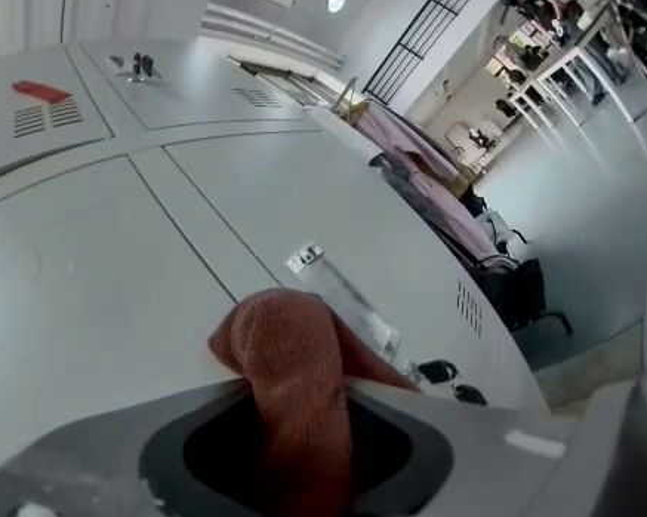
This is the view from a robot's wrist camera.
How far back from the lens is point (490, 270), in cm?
About 75.4 centimetres.
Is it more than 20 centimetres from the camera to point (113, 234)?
No.
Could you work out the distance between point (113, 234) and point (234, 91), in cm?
About 32.0 centimetres.
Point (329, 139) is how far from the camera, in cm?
About 34.4 centimetres.
